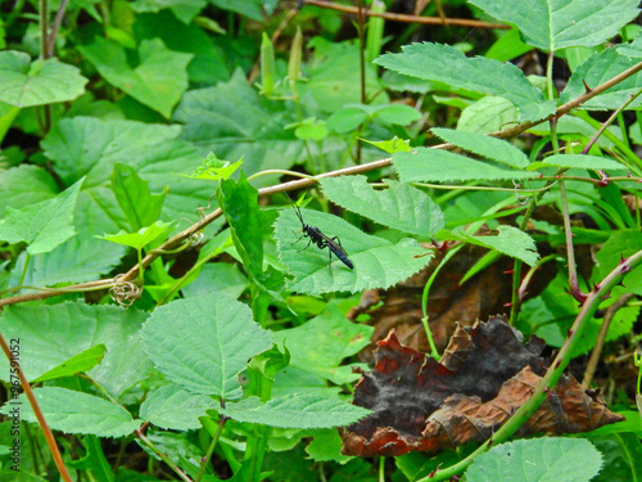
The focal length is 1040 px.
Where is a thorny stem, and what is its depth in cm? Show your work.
Position in the image: (570, 248)
Opposite edges: (560, 181), (581, 302)
Apparent size = sqrt((581 - 560)**2 + (302 - 181)**2) = 123 px
Real size ~ 3.7 cm
Depth = focal length * real size / apparent size = 1040 * 3.7 / 123 = 31.3 cm
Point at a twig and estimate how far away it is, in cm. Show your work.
Position in the image: (602, 338)
Opposite edges: (582, 388), (624, 293)
Apparent size = sqrt((624 - 582)**2 + (388 - 293)**2) = 104 px
Real size ~ 4.0 cm
Depth = focal length * real size / apparent size = 1040 * 4.0 / 104 = 40.0 cm
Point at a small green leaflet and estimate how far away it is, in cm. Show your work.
Position in the image: (470, 76)
Opposite edges: (379, 57), (554, 103)
Apparent size = sqrt((554 - 379)**2 + (103 - 57)**2) = 181 px
Real size ~ 6.1 cm
Depth = focal length * real size / apparent size = 1040 * 6.1 / 181 = 35.0 cm
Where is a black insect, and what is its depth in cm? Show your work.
Position in the image: (321, 241)
Opposite edges: (285, 194), (352, 269)
Apparent size = sqrt((352 - 285)**2 + (269 - 194)**2) = 101 px
Real size ~ 3.2 cm
Depth = focal length * real size / apparent size = 1040 * 3.2 / 101 = 33.0 cm
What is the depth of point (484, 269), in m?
0.429
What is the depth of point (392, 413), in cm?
35.5
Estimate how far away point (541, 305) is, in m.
0.435
